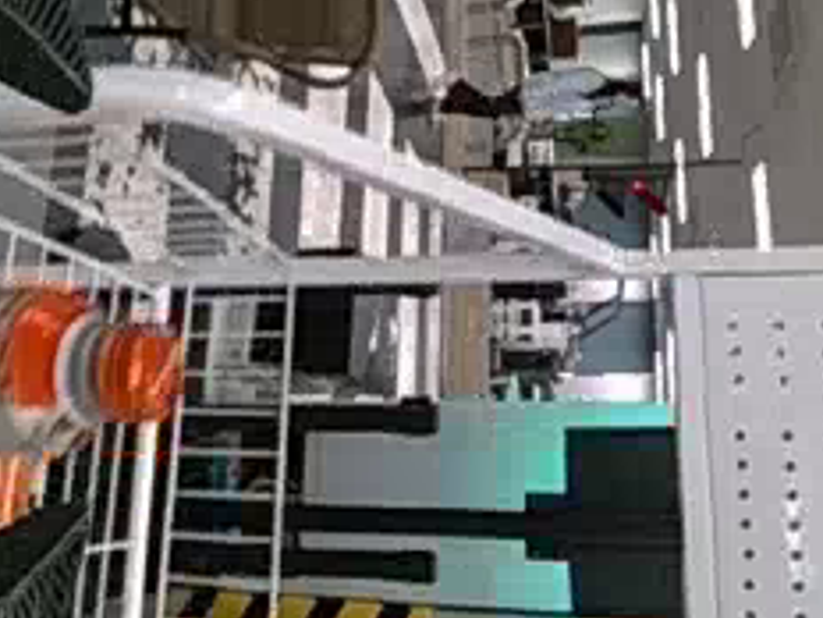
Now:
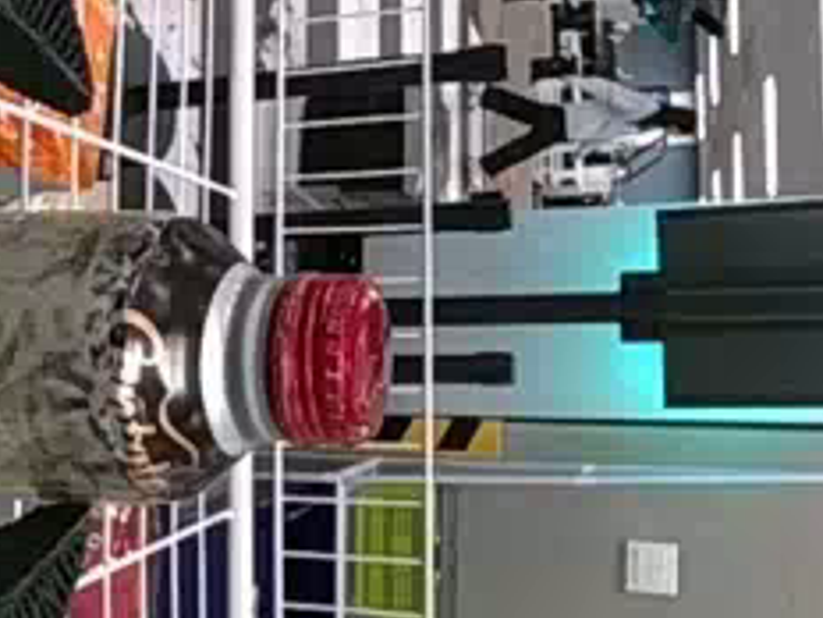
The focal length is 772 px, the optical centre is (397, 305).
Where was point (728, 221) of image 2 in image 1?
[627, 444]
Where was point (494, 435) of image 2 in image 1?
out of view
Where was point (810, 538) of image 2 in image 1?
out of view
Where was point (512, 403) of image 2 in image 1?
[442, 589]
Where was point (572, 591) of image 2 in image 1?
out of view
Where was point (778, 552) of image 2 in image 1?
out of view
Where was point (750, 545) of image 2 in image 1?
out of view
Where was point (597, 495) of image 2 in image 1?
out of view
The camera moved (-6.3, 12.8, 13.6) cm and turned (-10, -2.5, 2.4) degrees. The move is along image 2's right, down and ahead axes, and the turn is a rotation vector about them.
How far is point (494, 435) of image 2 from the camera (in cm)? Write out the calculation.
Match in image 1: out of view, so can't triangulate
Depth by eye ~ 195.8 cm
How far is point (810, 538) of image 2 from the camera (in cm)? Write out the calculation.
Match in image 1: out of view, so can't triangulate
Depth by eye ~ 175.5 cm
